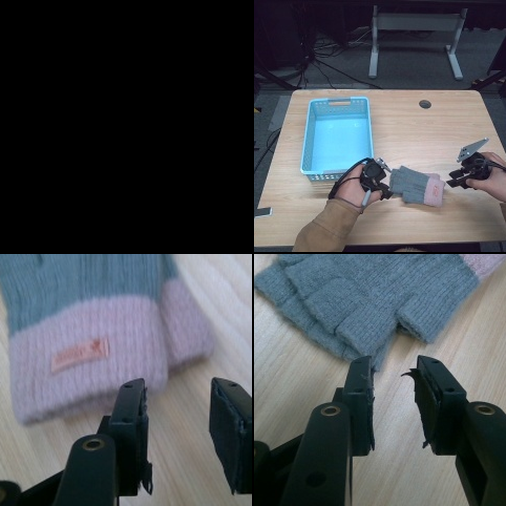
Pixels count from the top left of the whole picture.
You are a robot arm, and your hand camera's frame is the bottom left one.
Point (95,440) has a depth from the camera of 7.1 cm.
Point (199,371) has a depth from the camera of 15.3 cm.
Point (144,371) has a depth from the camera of 14.0 cm.
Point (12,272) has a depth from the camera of 18.1 cm.
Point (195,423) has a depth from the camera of 14.8 cm.
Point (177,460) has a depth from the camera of 14.6 cm.
